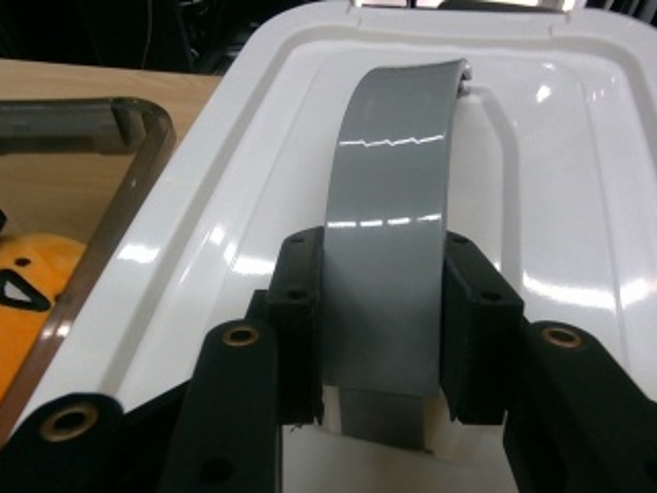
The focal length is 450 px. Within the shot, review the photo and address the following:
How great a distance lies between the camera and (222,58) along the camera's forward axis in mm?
1853

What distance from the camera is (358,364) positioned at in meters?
0.09

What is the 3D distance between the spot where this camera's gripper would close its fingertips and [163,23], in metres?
1.65

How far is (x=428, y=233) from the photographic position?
0.09 m

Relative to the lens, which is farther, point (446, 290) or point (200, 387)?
point (446, 290)

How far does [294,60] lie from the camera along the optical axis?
0.21 m

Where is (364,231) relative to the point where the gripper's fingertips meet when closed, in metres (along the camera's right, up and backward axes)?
(-0.002, 0.010, 0.019)

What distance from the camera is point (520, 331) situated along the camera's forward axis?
73 mm

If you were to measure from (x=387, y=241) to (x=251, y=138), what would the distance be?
0.364ft

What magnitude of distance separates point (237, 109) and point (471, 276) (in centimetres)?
13.7

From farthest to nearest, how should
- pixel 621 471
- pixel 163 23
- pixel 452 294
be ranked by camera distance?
pixel 163 23, pixel 452 294, pixel 621 471

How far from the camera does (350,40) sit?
22.1 cm

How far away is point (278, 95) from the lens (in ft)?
0.66

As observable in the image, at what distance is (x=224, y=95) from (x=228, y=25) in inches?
78.98

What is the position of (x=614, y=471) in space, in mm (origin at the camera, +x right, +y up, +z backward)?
(31, -24, -48)

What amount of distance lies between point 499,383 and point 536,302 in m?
0.06

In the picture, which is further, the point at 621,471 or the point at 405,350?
the point at 405,350

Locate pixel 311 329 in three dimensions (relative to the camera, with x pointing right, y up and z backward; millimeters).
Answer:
(-3, -14, -74)

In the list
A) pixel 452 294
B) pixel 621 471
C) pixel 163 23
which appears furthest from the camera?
pixel 163 23

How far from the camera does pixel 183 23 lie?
5.125 ft

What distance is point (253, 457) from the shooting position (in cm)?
4.9

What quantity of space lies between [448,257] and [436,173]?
0.064 feet

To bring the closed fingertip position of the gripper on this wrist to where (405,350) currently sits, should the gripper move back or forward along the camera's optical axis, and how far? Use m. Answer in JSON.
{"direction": "back", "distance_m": 0.022}

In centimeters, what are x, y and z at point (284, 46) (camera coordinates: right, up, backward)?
(-2.1, 9.6, -21.3)

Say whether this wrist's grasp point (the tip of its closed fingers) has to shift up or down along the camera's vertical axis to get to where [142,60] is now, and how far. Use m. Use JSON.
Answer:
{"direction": "up", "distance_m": 0.633}

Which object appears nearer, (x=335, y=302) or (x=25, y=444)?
(x=25, y=444)
